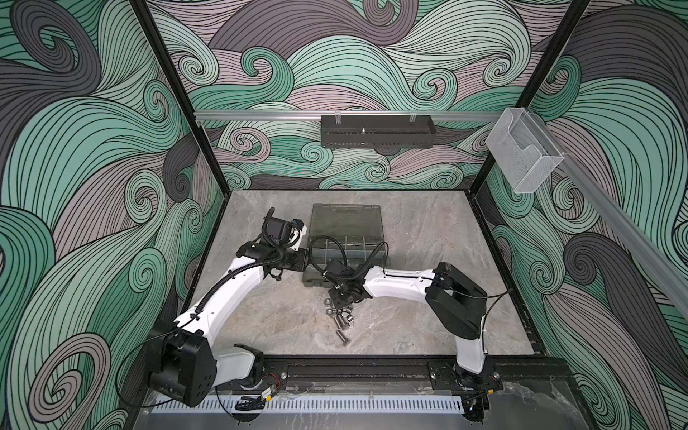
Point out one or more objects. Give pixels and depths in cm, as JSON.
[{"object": "black base rail", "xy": [516, 372], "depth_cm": 75.4}, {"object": "white slotted cable duct", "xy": [444, 404], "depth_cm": 70.9}]
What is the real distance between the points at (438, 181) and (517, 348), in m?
0.72
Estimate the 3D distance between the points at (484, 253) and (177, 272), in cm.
114.5
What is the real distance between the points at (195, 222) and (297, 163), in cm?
48.1
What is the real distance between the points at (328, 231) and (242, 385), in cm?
59.2
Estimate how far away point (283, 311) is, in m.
0.88
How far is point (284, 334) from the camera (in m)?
0.83
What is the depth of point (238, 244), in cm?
104.7
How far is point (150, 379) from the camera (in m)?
0.41
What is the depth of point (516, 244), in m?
1.00
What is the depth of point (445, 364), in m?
0.76
